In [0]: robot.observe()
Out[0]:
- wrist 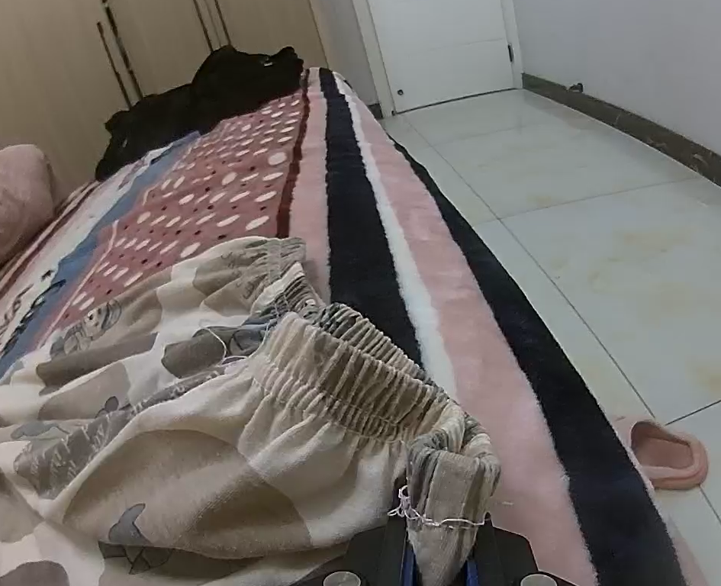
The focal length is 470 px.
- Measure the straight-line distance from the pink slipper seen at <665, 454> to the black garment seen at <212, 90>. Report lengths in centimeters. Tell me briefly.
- That's roughly 113.4 cm.
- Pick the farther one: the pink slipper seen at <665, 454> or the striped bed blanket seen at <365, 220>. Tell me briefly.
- The farther one is the pink slipper.
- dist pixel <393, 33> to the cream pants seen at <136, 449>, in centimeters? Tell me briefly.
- About 274.6 cm.
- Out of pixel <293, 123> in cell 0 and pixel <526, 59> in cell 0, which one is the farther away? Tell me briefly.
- I think pixel <526, 59> in cell 0.
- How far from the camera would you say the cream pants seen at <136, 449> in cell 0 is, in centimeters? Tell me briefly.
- The camera is 13.5 cm from the cream pants seen at <136, 449> in cell 0.
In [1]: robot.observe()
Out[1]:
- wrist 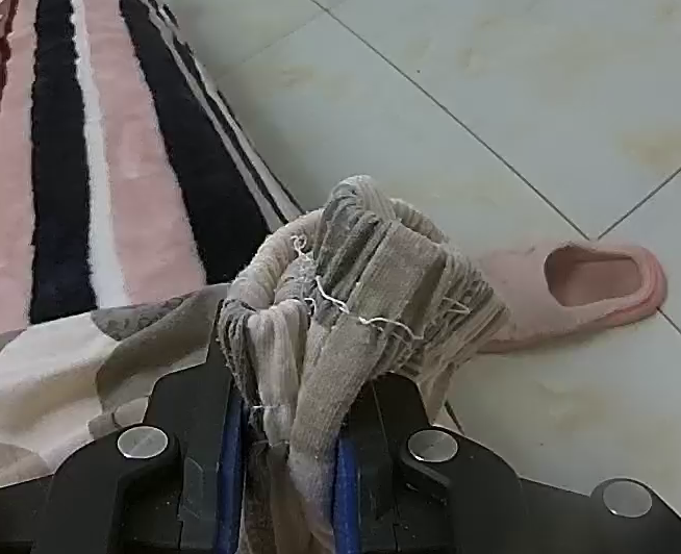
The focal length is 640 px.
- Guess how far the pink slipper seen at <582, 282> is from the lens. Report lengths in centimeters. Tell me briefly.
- 68.8 cm.
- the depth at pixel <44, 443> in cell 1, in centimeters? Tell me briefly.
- It's 16.4 cm away.
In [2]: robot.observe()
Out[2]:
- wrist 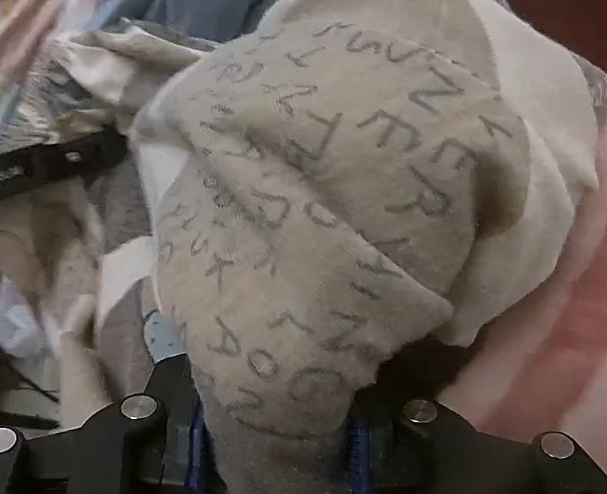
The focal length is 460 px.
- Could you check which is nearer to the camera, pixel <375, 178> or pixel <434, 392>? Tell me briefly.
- Pixel <375, 178> is the nearer one.
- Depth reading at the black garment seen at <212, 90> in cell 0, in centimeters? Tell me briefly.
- Approximately 97.0 cm.
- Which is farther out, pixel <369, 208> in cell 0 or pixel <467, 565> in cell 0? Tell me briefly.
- Pixel <369, 208> in cell 0 lies farther out.
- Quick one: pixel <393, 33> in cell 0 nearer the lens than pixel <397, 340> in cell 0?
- no
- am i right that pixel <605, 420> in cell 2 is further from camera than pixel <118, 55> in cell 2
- no
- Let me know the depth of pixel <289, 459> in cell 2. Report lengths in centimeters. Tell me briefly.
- 7.7 cm, roughly.
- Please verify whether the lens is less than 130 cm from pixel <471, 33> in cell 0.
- no
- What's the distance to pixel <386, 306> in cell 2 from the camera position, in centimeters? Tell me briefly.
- About 6.9 cm from the camera.
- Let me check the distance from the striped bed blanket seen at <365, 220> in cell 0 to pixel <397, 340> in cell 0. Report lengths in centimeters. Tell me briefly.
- I get 13.9 cm.
